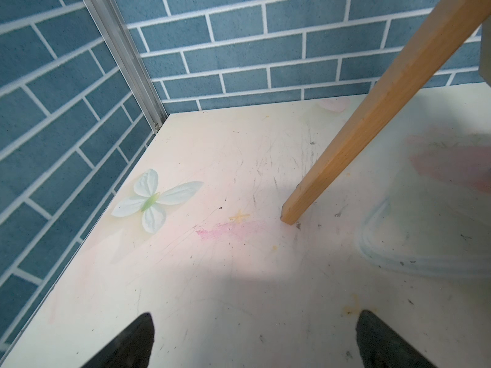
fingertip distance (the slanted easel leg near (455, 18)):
5.6 inches
